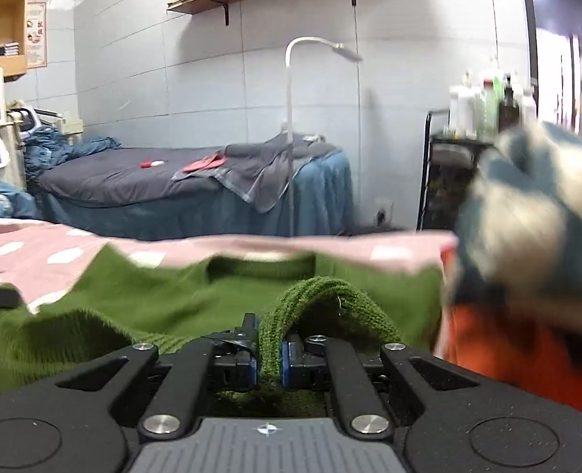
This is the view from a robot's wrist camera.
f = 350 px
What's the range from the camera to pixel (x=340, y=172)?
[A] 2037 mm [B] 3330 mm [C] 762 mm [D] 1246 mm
D
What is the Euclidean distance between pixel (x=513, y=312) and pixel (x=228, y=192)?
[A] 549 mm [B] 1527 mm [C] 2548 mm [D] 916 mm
D
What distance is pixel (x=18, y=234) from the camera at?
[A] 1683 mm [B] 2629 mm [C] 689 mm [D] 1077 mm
C
